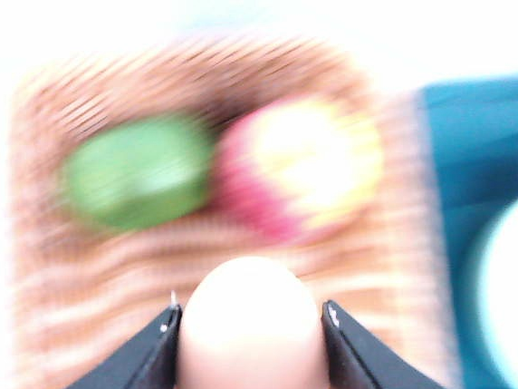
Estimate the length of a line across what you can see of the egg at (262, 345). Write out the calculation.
True size: about 3.8 cm
Opposite edges: (178, 345), (324, 345)
Size in the image = 324 - 178 = 146 px
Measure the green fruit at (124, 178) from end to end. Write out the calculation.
True size: about 7.2 cm
Opposite edges: (63, 192), (210, 159)
Size in the image = sqrt((210 - 63)^2 + (192 - 159)^2) = 151 px
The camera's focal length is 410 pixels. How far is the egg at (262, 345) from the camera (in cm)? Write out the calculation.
Distance = focal length * true size / size in the image = 410 * 3.8 / 146 = 10.7 cm
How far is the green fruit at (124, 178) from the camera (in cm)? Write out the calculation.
Distance = focal length * true size / size in the image = 410 * 7.2 / 151 = 19.5 cm
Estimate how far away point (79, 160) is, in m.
0.196
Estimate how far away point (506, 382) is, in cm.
25.5
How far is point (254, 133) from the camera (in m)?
0.188
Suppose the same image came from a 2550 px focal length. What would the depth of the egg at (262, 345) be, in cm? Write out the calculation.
Distance = focal length * true size / size in the image = 2550 * 3.8 / 146 = 66.4 cm
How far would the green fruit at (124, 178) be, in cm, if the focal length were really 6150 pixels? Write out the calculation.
Distance = focal length * true size / size in the image = 6150 * 7.2 / 151 = 293.2 cm
